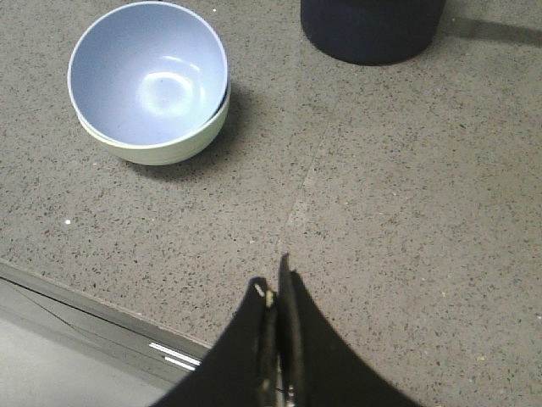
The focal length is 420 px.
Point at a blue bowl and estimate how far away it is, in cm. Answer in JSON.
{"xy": [147, 69], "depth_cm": 39.9}
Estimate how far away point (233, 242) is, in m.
0.343
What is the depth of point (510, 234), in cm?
33.9
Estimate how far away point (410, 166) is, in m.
0.379
